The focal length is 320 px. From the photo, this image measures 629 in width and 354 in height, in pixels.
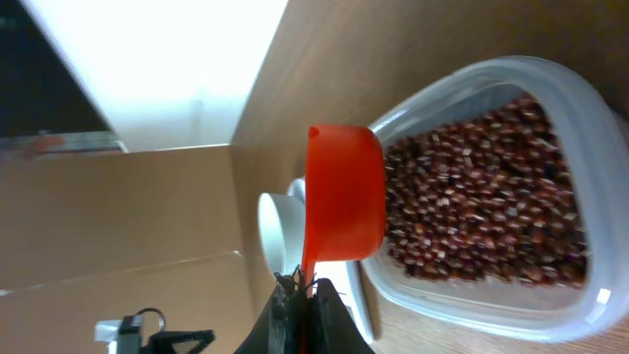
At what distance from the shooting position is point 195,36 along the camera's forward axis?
58.8cm

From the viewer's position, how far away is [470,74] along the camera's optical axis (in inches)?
5.36

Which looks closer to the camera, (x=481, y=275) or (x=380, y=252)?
(x=481, y=275)

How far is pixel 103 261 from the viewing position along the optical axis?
1.040 m

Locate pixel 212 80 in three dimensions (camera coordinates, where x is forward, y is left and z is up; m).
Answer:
(0.751, 0.233, 0.226)

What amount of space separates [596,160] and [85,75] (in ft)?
2.621

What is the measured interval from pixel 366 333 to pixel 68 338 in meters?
1.051

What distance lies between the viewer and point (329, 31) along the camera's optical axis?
0.410 m

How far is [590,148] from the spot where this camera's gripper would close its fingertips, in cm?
9.9

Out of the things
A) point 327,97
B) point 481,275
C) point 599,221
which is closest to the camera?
point 599,221

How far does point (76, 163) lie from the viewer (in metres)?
1.063

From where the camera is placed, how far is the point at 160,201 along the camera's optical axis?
3.724 ft

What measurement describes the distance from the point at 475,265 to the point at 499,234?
2.3 centimetres

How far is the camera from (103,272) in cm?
103.4

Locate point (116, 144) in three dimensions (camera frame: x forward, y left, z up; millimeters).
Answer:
(1111, 684, 112)

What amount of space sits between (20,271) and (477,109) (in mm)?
1297

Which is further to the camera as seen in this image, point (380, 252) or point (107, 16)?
point (107, 16)

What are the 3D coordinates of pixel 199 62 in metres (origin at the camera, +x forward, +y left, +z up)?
(0.672, 0.238, 0.240)

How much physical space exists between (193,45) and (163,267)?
0.801 m

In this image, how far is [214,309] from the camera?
3.715 ft

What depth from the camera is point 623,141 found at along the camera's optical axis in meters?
0.102

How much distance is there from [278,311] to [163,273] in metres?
1.183

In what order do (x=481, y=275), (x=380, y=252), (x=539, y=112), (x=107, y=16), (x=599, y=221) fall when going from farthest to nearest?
(x=107, y=16)
(x=380, y=252)
(x=481, y=275)
(x=539, y=112)
(x=599, y=221)

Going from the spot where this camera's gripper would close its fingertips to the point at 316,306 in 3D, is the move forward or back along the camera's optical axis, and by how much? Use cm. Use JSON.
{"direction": "back", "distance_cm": 2.1}

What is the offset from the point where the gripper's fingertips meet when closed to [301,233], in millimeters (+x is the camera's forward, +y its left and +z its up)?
(309, 13, -38)

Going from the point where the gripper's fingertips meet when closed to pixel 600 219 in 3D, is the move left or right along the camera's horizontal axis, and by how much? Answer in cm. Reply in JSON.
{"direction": "right", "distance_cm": 9.0}

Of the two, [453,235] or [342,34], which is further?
[342,34]
